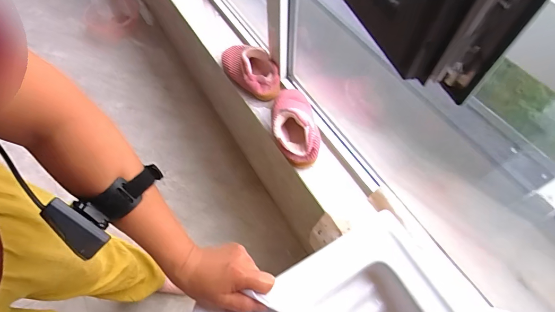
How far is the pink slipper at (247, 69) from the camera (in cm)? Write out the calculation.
Opposite edges: (225, 50), (278, 94)
Real span across the view ≈ 21.9 cm
Span in the image = sqrt((278 - 225)^2 + (94 - 50)^2) = 69 px
Focal length ≈ 310 px
Distance from the camera = focal length * real span / span in the image = 310 * 21.9 / 69 = 98.4 cm
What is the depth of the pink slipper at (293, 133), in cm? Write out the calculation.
Opposite edges: (281, 90), (307, 167)
Real span across the view ≈ 22.7 cm
Span in the image = sqrt((307 - 281)^2 + (167 - 90)^2) = 81 px
Distance from the camera = focal length * real span / span in the image = 310 * 22.7 / 81 = 86.9 cm
